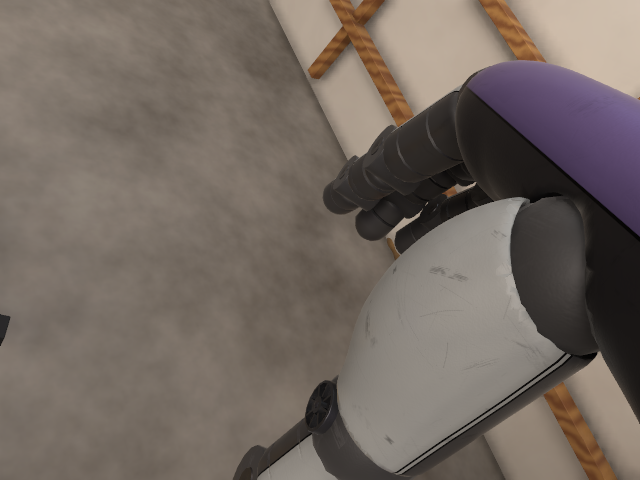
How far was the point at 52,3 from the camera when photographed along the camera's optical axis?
1.283 m

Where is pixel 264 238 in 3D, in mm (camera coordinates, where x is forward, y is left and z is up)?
(1306, 136, 4)

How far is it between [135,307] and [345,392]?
934 mm

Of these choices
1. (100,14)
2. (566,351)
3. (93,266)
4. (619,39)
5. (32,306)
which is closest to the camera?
(566,351)

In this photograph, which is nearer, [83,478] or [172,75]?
[83,478]

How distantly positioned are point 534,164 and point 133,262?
101.9 cm

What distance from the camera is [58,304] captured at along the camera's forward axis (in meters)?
0.934

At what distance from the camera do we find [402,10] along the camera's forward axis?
4.908ft

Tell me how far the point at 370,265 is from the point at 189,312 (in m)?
0.585

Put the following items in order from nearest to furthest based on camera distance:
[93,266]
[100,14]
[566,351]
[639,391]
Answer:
1. [639,391]
2. [566,351]
3. [93,266]
4. [100,14]

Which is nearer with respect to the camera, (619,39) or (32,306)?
(32,306)

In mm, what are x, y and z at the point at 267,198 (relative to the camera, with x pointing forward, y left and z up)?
(1384, 136, 108)

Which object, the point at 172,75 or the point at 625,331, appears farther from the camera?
the point at 172,75

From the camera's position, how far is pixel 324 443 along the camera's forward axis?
16.3 cm

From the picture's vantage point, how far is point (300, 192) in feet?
4.836

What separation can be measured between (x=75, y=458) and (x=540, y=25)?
50.51 inches

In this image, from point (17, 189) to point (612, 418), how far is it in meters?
1.324

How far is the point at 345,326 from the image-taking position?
1.318 meters

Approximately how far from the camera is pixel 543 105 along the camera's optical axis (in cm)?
15.0

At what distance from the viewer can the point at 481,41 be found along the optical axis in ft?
4.375

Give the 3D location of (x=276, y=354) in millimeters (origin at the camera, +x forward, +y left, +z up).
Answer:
(1154, 94, -248)

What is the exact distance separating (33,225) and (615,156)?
3.431 feet

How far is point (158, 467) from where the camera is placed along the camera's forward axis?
89.7 centimetres
